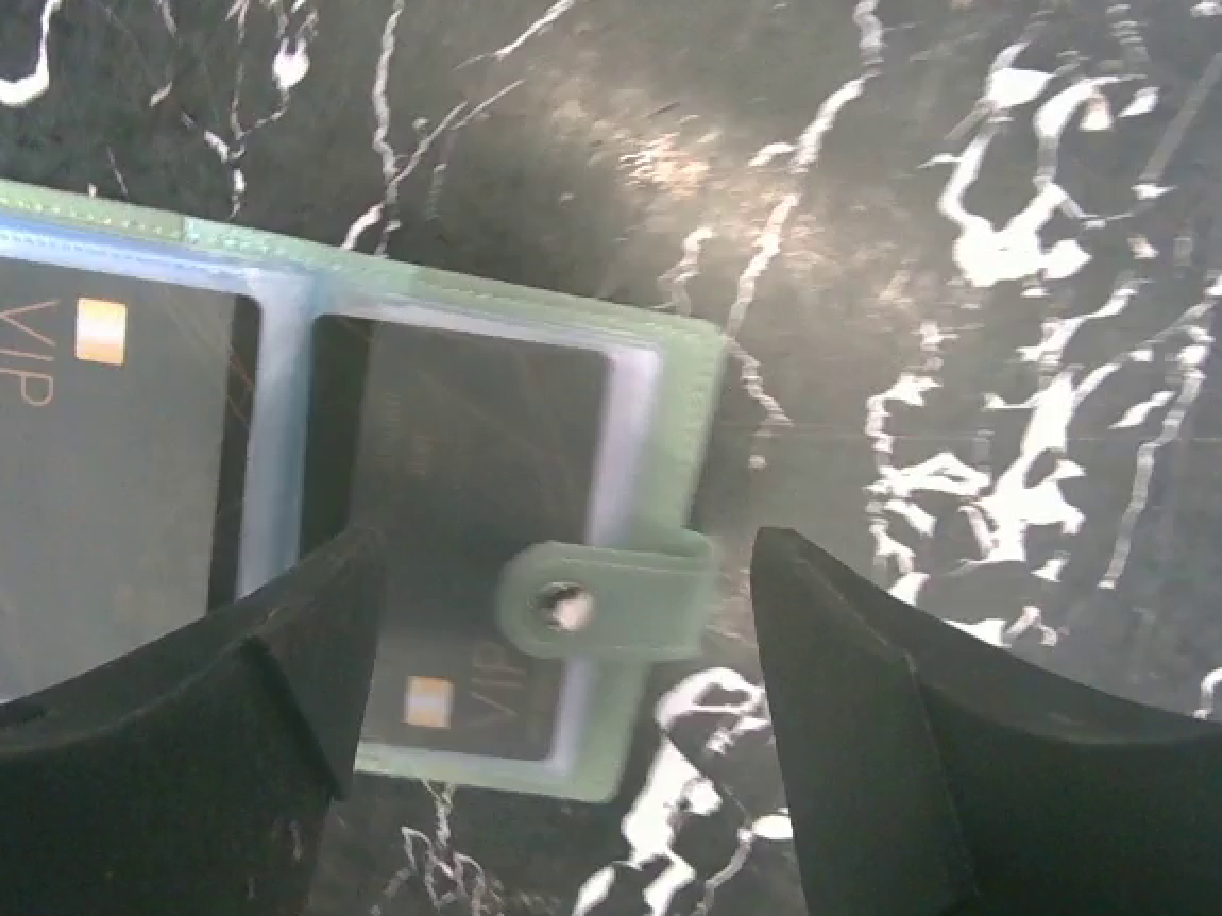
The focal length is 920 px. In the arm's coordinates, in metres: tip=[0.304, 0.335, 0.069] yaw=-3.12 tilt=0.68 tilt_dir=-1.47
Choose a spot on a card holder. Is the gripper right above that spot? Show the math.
Card holder: pixel (606, 591)
Spot straight below the gripper: (581, 475)
Offset right in the image ~ 0.005 m
Offset up in the image ~ -0.027 m
Image right, in the arm's axes = (cos(yaw), sin(yaw)) = (cos(-3.12), sin(-3.12)) = (-1.000, -0.022)
Image up, in the arm's axes = (-sin(yaw), cos(yaw)) = (0.022, -1.000)
Move = offset right * image right + offset up * image up = 0.005 * (-1.000, -0.022) + (-0.027) * (0.022, -1.000) = (-0.006, 0.027) m
New position = tip + move = (0.304, 0.335) + (-0.006, 0.027) = (0.298, 0.362) m
Distance to move = sqrt((-0.006)**2 + 0.027**2) = 0.028 m
Lined up (within 0.02 m)? 0.028 >= 0.02, so no
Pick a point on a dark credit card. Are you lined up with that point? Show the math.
Dark credit card: pixel (98, 362)
Spot straight below the gripper: (581, 475)
Offset right in the image ~ -0.103 m
Offset up in the image ~ 0.024 m
Image right, in the arm's axes = (cos(yaw), sin(yaw)) = (cos(-3.12), sin(-3.12)) = (-1.000, -0.022)
Image up, in the arm's axes = (-sin(yaw), cos(yaw)) = (0.022, -1.000)
Move = offset right * image right + offset up * image up = -0.103 * (-1.000, -0.022) + 0.024 * (0.022, -1.000) = (0.104, -0.022) m
New position = tip + move = (0.304, 0.335) + (0.104, -0.022) = (0.408, 0.313) m
Distance to move = sqrt(0.104**2 + (-0.022)**2) = 0.106 m
Lined up (within 0.02 m)? 0.106 >= 0.02, so no
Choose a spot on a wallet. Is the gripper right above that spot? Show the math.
Wallet: pixel (162, 394)
Spot straight below the gripper: (581, 475)
Offset right in the image ~ -0.089 m
Offset up in the image ~ 0.017 m
Image right, in the arm's axes = (cos(yaw), sin(yaw)) = (cos(-3.12), sin(-3.12)) = (-1.000, -0.022)
Image up, in the arm's axes = (-sin(yaw), cos(yaw)) = (0.022, -1.000)
Move = offset right * image right + offset up * image up = -0.089 * (-1.000, -0.022) + 0.017 * (0.022, -1.000) = (0.089, -0.015) m
New position = tip + move = (0.304, 0.335) + (0.089, -0.015) = (0.393, 0.320) m
Distance to move = sqrt(0.089**2 + (-0.015)**2) = 0.090 m
Lined up (within 0.02 m)? 0.090 >= 0.02, so no
